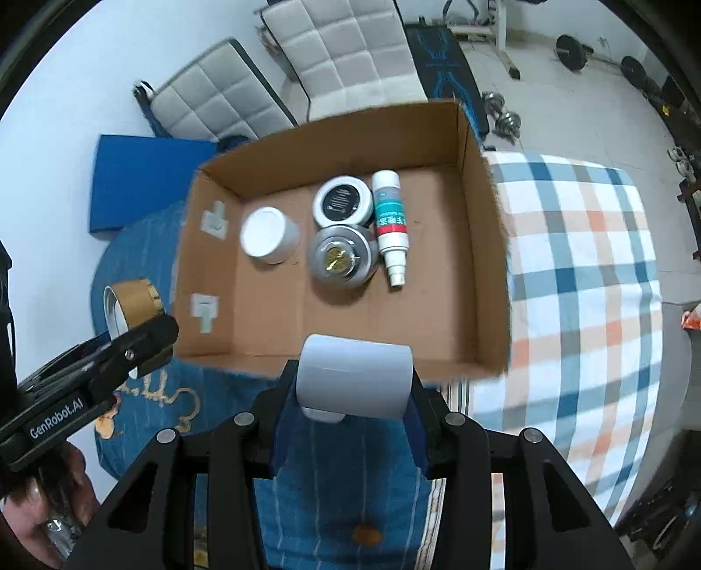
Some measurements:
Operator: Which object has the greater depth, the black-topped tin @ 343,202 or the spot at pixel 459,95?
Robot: The spot at pixel 459,95.
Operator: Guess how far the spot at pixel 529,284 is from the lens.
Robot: 9.7 in or so.
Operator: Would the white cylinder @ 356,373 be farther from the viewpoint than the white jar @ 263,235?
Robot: no
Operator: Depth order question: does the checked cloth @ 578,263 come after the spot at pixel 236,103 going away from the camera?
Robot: no
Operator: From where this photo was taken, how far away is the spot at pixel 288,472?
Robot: Roughly 11.8 in from the viewpoint.
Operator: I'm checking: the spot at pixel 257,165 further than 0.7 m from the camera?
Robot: no
